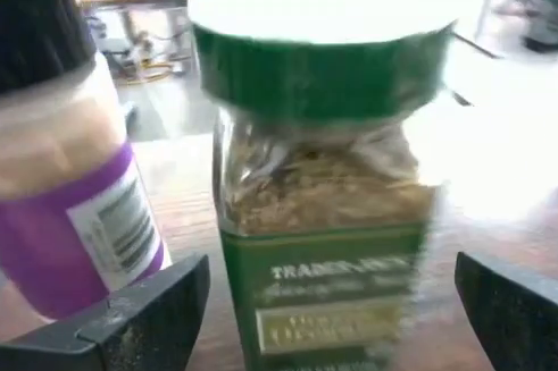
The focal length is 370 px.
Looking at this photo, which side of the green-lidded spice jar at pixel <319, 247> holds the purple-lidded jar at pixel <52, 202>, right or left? left
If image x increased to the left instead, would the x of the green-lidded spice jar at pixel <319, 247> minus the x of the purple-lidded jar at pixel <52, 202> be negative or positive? negative
